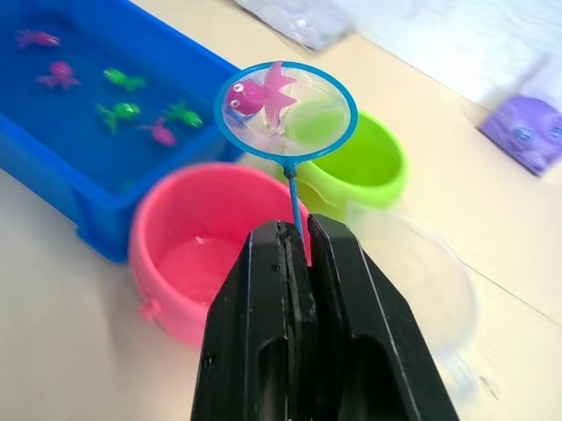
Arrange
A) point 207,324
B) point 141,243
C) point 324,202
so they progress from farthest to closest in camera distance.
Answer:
1. point 324,202
2. point 141,243
3. point 207,324

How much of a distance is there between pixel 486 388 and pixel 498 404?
0.041 ft

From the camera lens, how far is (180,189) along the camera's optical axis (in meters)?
0.214

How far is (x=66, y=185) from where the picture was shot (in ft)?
0.691

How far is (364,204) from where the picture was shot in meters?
0.267

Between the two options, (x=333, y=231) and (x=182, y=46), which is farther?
(x=182, y=46)

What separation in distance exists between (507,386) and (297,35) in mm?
506

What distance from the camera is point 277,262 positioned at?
0.069 meters

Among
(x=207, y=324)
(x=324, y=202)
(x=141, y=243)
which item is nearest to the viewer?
(x=207, y=324)

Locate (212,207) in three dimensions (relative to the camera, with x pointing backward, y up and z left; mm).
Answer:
(-241, 0, 48)

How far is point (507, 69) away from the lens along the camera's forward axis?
1.874ft

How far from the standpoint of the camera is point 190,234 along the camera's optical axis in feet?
0.827

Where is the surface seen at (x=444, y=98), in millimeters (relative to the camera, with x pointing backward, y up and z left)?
(-548, 174, -261)

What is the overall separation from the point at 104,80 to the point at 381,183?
0.943ft

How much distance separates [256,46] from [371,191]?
12.71 inches

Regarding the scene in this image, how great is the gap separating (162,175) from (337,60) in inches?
15.69

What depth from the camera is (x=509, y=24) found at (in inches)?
22.57

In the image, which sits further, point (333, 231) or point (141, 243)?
point (141, 243)

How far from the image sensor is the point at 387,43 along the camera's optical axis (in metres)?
0.591

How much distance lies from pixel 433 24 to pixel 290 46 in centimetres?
26.8

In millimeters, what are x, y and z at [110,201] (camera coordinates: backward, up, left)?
(-201, 4, 101)

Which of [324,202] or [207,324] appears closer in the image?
[207,324]

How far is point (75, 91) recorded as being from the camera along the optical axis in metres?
0.320
